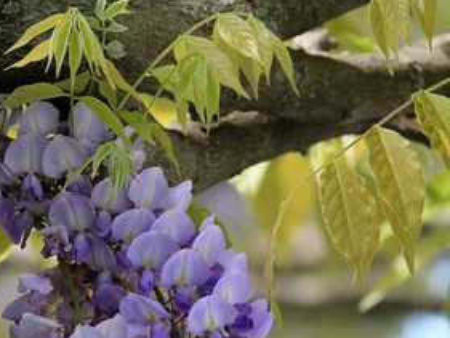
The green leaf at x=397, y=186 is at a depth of 26.9 inches.
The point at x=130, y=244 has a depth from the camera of 25.5 inches.
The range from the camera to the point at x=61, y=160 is 26.2 inches.
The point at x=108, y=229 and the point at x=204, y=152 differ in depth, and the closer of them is the point at x=108, y=229.
